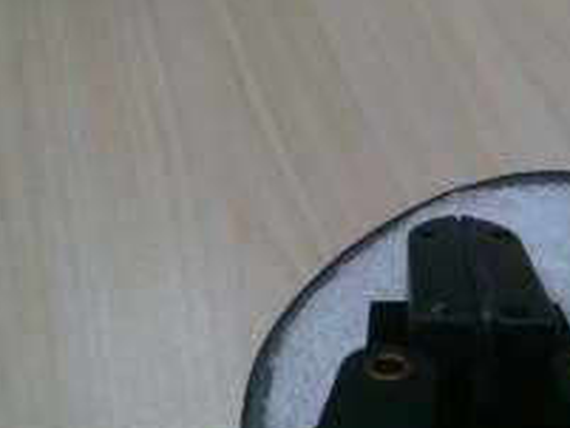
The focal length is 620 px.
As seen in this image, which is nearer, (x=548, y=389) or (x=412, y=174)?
(x=548, y=389)

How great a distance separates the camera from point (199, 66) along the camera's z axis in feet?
0.598

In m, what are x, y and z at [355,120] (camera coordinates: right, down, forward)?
(0.019, -0.024, 0.160)

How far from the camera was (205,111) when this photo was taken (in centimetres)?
17.3

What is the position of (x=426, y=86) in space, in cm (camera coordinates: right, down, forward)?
(3.8, -3.4, 16.0)

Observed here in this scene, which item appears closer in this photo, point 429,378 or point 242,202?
point 429,378

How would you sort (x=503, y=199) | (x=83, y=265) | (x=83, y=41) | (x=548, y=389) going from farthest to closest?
(x=83, y=41)
(x=83, y=265)
(x=503, y=199)
(x=548, y=389)

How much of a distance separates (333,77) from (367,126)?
0.065 feet

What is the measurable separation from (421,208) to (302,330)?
0.149 feet

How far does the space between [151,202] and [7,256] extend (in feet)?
0.122

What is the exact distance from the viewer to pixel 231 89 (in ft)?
0.574

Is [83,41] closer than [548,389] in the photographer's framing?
No

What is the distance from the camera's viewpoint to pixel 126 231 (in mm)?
160

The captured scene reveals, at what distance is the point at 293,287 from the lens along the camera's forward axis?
14.1cm

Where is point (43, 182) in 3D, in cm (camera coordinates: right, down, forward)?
(-6.2, -0.8, 17.4)

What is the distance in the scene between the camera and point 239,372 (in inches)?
5.28

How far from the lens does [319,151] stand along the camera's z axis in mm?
158

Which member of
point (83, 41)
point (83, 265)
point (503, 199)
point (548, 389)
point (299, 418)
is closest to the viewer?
point (548, 389)

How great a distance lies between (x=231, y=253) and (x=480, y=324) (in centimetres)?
8.4

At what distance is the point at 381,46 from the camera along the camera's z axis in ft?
0.559

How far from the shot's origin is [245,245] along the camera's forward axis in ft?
0.491

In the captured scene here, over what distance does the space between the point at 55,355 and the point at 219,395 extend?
40mm
